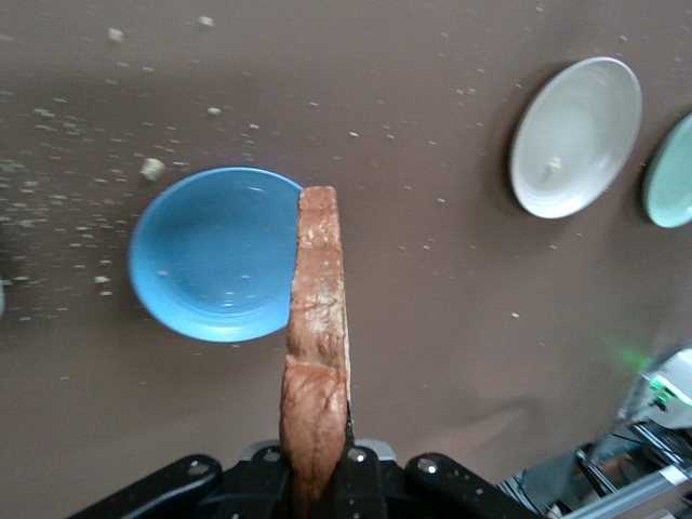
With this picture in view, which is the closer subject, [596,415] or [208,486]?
[208,486]

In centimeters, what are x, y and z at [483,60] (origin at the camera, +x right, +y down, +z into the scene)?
(14.2, -21.6, 44.1)

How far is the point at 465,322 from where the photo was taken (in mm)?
640

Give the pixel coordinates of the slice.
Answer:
(318, 357)

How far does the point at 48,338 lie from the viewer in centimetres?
40.7

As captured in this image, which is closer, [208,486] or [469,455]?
[208,486]

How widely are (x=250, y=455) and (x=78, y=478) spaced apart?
525mm

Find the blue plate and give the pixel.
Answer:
(207, 260)

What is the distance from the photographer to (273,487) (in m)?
0.10

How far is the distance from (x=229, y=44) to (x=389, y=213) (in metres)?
0.24

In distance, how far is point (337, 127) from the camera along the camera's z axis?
0.42 m

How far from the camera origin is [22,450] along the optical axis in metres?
0.45

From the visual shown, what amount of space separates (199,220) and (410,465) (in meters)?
0.35

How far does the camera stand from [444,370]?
2.221ft

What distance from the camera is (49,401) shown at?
439 millimetres

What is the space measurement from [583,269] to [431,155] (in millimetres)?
391

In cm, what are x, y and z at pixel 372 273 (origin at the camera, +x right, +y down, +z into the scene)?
(2.9, 1.1, 52.4)

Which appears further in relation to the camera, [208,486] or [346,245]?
[346,245]

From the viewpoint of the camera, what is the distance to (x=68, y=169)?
13.62 inches
